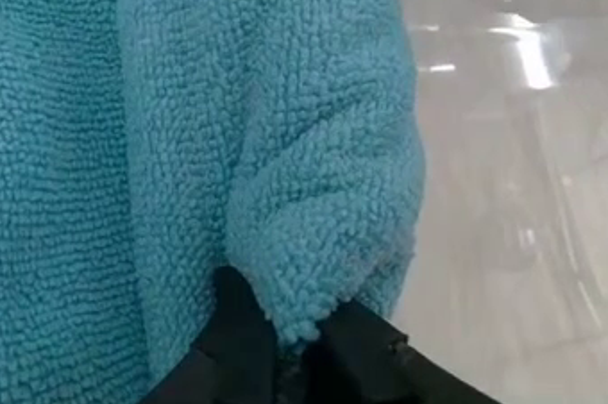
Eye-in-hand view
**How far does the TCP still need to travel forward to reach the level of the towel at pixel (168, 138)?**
0.8 in.

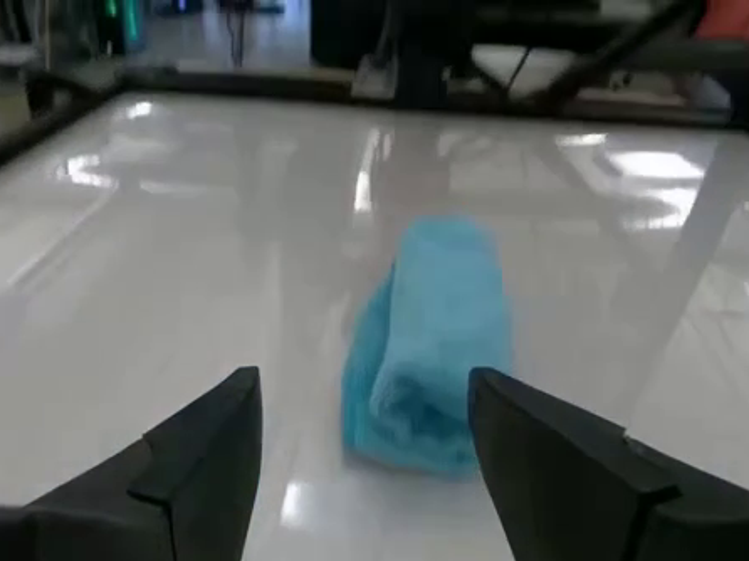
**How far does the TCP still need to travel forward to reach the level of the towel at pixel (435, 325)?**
4.7 in.

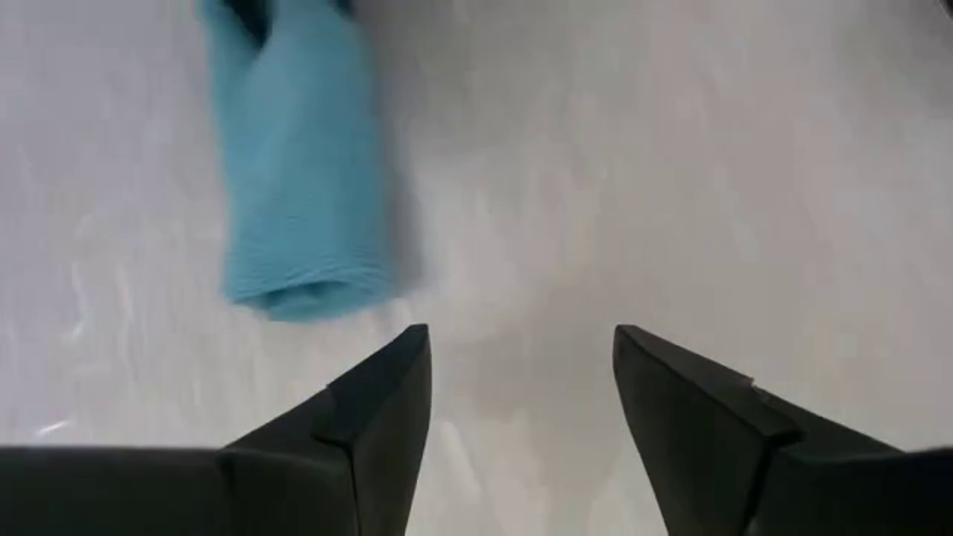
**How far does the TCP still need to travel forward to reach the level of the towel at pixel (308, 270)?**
2.5 in.

